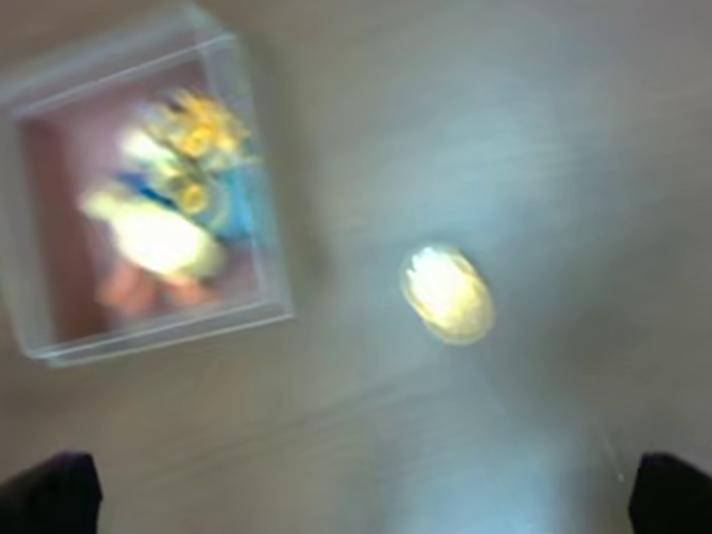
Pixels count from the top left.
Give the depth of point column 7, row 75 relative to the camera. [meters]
0.537m
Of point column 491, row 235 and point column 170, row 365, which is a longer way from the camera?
Point column 170, row 365
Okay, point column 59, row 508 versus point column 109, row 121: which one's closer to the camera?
Point column 59, row 508
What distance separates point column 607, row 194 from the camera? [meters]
0.399m
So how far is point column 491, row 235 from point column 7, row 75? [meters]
0.478m
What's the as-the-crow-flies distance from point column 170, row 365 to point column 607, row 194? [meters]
0.381m
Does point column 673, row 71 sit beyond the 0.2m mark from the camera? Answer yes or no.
Yes
